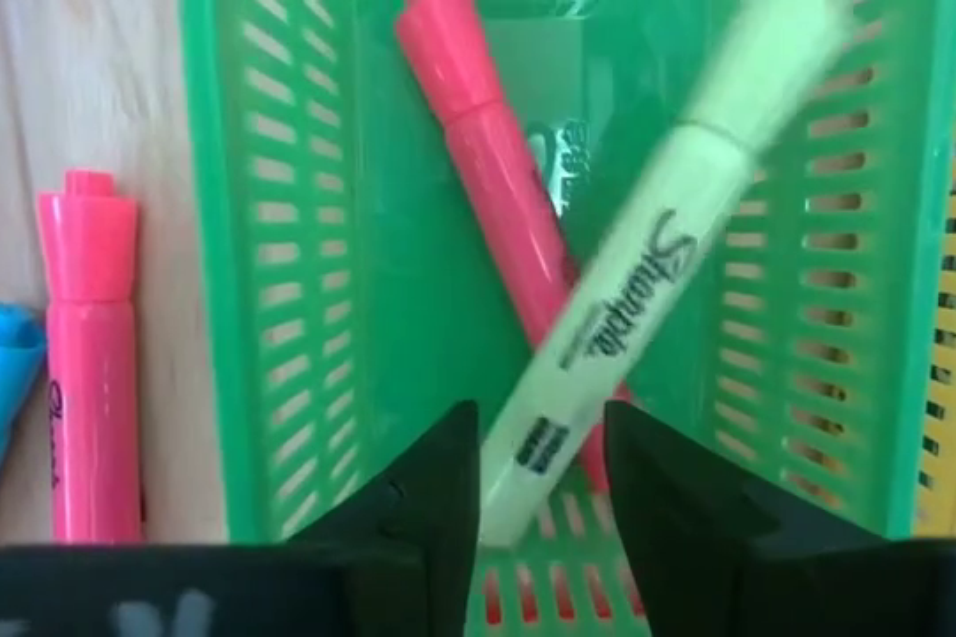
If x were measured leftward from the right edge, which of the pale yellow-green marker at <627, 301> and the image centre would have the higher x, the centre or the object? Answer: The centre.
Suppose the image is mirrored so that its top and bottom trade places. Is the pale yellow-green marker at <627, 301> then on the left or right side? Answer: Right.
